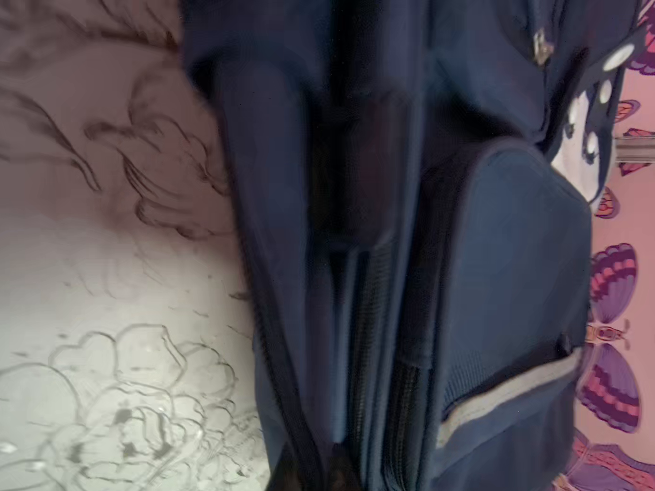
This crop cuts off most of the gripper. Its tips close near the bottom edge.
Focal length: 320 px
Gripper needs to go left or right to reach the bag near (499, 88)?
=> Right.
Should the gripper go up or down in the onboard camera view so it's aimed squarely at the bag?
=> Up.
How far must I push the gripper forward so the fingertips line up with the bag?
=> About 8.1 centimetres.
